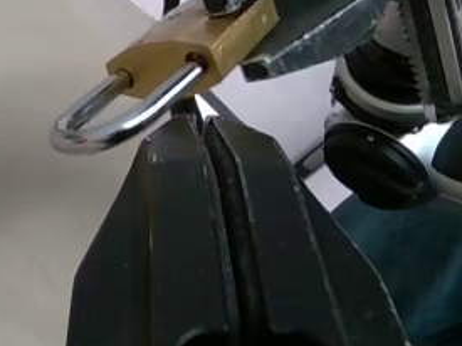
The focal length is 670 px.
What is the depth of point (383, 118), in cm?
36.1
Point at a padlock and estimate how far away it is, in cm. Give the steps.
Pixel: (192, 47)
Opposite edges: (61, 150), (241, 10)
Size in the image = √((241 − 61)² + (150 − 10)²) = 228 px
Actual size ≈ 3.6 cm
Depth = focal length × actual size ÷ size in the image = 670 × 3.6 ÷ 228 = 10.6 cm
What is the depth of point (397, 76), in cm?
33.9
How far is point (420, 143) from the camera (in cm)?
36.9
